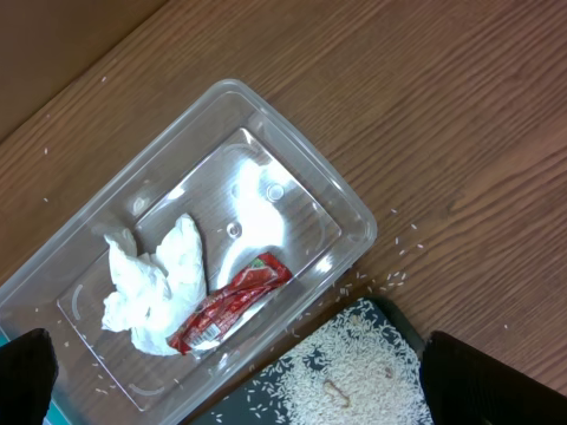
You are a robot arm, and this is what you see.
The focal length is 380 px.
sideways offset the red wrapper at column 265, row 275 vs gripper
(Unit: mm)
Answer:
27 to the right
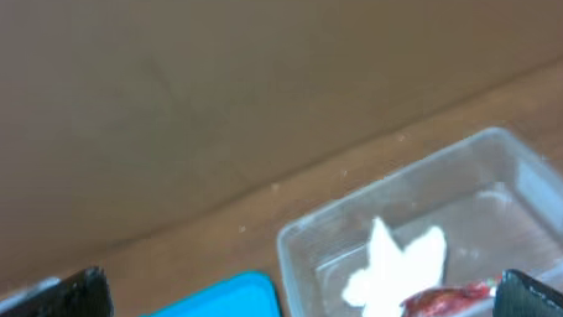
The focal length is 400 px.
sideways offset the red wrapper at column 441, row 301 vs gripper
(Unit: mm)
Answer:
154 to the right
